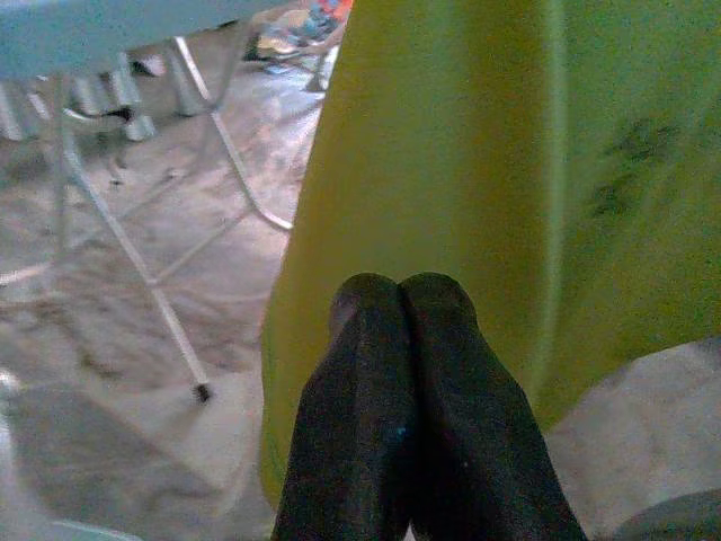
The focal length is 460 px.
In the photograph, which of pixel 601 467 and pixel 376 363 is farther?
pixel 601 467

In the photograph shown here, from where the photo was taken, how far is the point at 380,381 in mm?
62

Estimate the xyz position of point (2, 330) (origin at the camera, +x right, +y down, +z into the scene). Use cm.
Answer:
(-73.4, 12.3, 92.2)

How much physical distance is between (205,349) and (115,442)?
0.23 metres

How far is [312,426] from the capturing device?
2.37 inches

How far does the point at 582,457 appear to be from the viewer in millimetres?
898

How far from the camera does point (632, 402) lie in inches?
39.53

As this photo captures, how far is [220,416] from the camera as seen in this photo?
863 mm

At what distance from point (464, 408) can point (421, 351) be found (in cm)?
1.3

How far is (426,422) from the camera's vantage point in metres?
0.06

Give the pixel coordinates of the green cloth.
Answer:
(472,168)

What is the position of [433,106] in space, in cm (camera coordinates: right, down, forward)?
(1.5, -3.7, 10.5)

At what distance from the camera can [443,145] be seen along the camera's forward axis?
0.11 m

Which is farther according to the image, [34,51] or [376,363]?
[34,51]

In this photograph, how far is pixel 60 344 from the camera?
3.014 ft

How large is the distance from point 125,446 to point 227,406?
0.18 m

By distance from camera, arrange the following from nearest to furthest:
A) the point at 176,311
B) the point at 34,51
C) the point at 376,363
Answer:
the point at 376,363 < the point at 34,51 < the point at 176,311

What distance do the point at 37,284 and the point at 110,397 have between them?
34.9 centimetres
